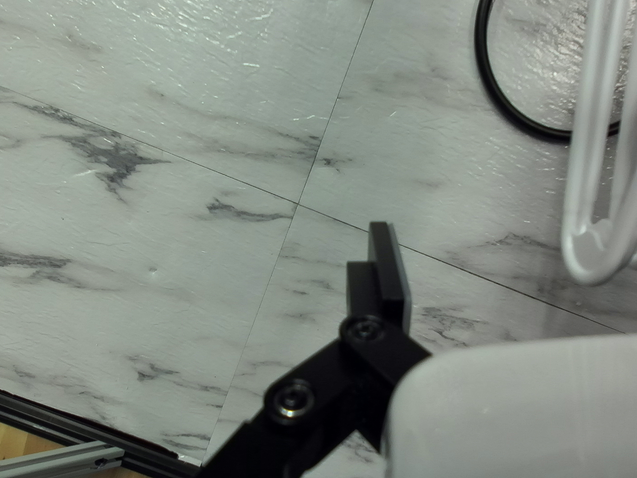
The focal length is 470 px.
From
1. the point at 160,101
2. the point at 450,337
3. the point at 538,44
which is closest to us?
the point at 538,44

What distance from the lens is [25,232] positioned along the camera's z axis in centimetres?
41.3

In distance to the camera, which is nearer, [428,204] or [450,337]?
[428,204]

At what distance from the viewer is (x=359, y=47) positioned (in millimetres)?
355

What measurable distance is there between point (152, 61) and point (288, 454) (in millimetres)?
356

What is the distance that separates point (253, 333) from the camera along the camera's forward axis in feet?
1.384

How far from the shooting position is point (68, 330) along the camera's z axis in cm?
43.5

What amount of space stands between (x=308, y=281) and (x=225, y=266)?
7.3 cm

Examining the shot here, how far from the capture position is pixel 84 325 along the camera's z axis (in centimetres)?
43.2

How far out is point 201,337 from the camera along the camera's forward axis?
427mm

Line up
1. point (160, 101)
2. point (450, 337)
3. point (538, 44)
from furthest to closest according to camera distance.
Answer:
point (450, 337)
point (160, 101)
point (538, 44)

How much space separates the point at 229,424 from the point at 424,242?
252 millimetres

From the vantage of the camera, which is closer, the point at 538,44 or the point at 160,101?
the point at 538,44

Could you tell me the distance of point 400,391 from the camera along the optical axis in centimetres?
7.6

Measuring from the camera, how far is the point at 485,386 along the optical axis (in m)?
0.070

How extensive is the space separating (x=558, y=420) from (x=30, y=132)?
437 millimetres

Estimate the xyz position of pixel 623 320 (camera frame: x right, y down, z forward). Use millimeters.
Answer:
(259, 69, 394)

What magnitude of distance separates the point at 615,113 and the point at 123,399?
19.28 inches

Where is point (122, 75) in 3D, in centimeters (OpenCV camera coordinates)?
(-15.4, -12.8, 37.3)

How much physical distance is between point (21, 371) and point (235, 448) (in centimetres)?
45.9

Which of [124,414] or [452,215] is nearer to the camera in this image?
[452,215]

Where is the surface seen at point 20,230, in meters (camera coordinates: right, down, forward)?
(-0.259, -0.007, 0.413)

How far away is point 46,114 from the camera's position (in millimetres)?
386
